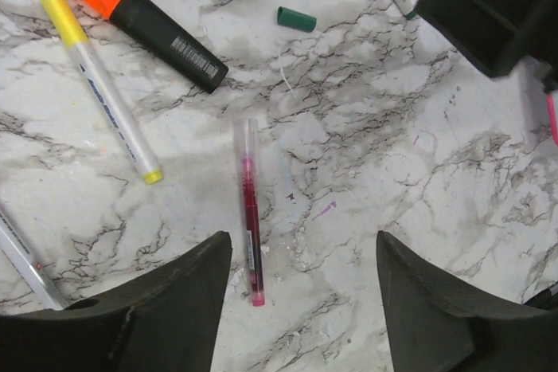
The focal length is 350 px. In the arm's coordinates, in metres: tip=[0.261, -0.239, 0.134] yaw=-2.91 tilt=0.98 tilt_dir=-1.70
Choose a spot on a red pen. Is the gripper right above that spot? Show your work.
Red pen: at (251, 211)
Where the gripper would land: (232, 223)
Error right in the image ≈ 0.012 m
Error up in the image ≈ 0.008 m
Image right, in the arm's axes = (cos(yaw), sin(yaw)) = (cos(-2.91), sin(-2.91)) = (-0.973, -0.230)
Image up, in the arm's axes = (-sin(yaw), cos(yaw)) = (0.230, -0.973)
Move = error right × image right + error up × image up = 0.012 × (-0.973, -0.230) + 0.008 × (0.230, -0.973) = (-0.010, -0.011) m
New position = tip + move = (0.261, -0.239) + (-0.010, -0.011) = (0.251, -0.250) m
Distance to move = √((-0.010)² + (-0.011)²) = 0.015 m
Lined up (within 0.02 m)? 0.015 < 0.02, so yes
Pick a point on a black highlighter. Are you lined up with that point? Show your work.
Black highlighter: at (160, 41)
Where the gripper would land: (232, 223)
Error right in the image ≈ -0.052 m
Error up in the image ≈ 0.119 m
Image right, in the arm's axes = (cos(yaw), sin(yaw)) = (cos(-2.91), sin(-2.91)) = (-0.973, -0.230)
Image up, in the arm's axes = (-sin(yaw), cos(yaw)) = (0.230, -0.973)
Move = error right × image right + error up × image up = -0.052 × (-0.973, -0.230) + 0.119 × (0.230, -0.973) = (0.078, -0.104) m
New position = tip + move = (0.261, -0.239) + (0.078, -0.104) = (0.339, -0.343) m
Distance to move = √(0.078² + (-0.104)²) = 0.130 m
Lined up (within 0.02 m)? 0.130 ≥ 0.02, so no
